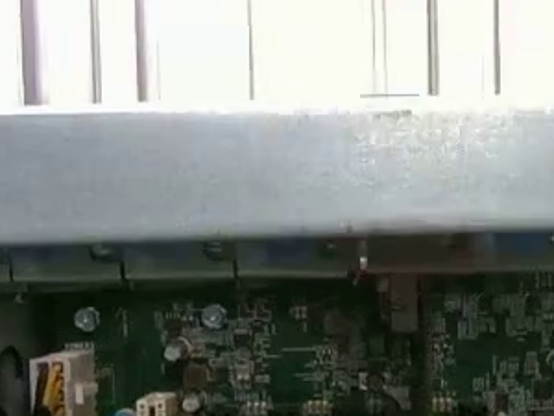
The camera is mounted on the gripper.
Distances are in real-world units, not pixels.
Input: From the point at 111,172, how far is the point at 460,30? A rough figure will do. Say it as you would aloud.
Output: nineteen centimetres
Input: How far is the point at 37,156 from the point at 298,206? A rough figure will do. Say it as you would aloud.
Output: three centimetres
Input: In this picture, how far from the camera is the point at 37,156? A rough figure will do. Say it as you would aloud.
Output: nine centimetres
